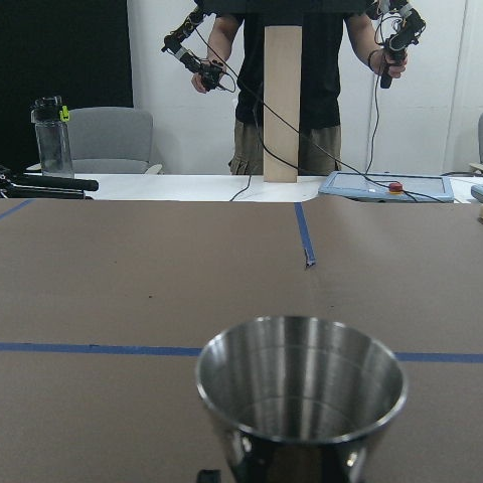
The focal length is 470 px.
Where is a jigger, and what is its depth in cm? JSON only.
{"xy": [302, 392], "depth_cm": 13.9}
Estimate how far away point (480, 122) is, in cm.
226.4
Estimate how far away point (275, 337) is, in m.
0.134
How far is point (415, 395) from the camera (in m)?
0.281
